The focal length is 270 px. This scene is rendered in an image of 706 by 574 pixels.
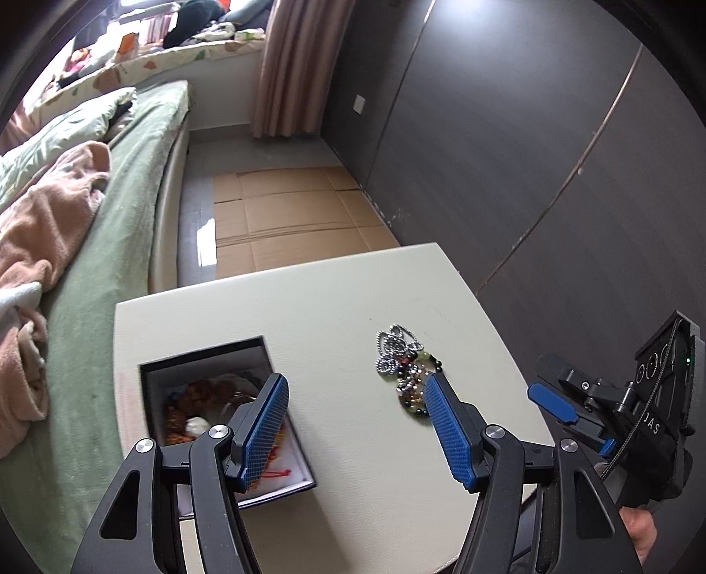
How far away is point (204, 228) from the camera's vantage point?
0.861m

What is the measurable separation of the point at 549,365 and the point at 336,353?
185mm

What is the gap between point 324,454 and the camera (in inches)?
7.96

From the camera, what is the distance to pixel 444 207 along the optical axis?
77.9 cm

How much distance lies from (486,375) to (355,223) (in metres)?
0.884

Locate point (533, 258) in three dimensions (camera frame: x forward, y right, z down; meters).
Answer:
(0.547, 0.430, -0.118)

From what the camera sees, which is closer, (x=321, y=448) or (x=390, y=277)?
(x=321, y=448)

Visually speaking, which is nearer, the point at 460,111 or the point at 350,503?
the point at 350,503

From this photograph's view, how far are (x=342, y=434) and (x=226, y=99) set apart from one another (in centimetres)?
166.1

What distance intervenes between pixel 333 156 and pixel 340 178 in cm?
25.5

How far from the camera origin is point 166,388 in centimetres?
16.5

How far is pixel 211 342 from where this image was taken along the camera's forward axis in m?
0.229

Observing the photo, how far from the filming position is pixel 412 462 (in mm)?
213

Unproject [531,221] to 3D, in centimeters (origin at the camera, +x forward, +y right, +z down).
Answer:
(52.6, 42.1, -20.4)

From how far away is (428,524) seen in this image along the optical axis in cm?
17.8

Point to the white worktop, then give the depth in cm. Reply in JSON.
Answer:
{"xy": [326, 309], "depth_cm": 28.1}

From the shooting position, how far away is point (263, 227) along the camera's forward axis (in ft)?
3.034

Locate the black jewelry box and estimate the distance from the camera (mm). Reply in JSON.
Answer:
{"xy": [207, 353], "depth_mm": 173}

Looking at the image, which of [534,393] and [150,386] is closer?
[150,386]
